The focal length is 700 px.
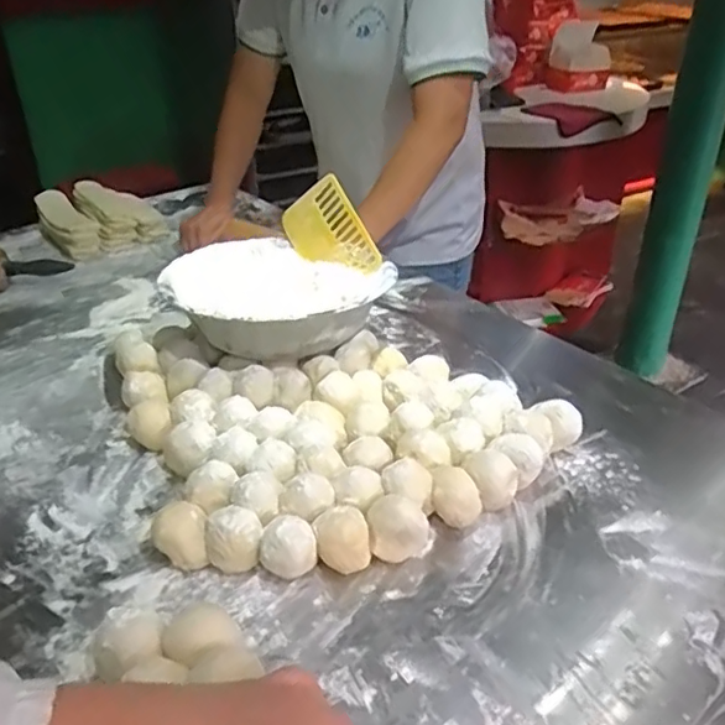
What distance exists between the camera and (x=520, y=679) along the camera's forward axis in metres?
0.524

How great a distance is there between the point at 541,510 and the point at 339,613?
0.228 metres

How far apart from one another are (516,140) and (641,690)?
1.753m

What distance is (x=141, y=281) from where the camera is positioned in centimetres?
111.6

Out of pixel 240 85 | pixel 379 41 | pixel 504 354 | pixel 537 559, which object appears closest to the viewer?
pixel 537 559

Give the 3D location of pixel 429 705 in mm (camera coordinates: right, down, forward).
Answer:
(49, 251, 508)

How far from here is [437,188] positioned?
1.218 m

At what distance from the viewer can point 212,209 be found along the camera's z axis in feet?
3.838

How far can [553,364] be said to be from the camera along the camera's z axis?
0.905 meters

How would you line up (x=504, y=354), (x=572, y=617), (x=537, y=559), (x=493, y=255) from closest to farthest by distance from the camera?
1. (x=572, y=617)
2. (x=537, y=559)
3. (x=504, y=354)
4. (x=493, y=255)

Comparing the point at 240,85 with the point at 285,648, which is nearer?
the point at 285,648

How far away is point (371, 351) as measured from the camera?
2.760 ft

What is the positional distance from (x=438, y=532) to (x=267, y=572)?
16.3cm

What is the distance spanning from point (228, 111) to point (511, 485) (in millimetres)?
870

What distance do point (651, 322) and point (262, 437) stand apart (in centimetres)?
188.8

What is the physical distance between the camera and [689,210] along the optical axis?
2.116 meters

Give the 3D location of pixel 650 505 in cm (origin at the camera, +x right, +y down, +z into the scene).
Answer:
(28.4, 14.1, 68.5)

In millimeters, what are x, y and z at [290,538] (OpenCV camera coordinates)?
(-61, 148, 585)

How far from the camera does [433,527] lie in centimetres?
65.5

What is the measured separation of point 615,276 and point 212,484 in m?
2.437

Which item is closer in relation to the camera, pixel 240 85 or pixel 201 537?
pixel 201 537

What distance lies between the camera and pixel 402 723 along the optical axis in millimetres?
496
